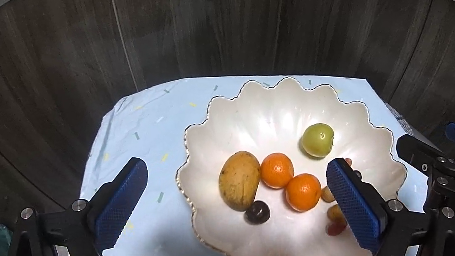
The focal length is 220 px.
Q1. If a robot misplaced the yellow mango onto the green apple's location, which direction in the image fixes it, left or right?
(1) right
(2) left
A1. 2

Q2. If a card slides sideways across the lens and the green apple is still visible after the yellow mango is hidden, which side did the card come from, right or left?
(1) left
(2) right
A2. 1

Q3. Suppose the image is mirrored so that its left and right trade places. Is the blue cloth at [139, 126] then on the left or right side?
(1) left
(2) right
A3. 2

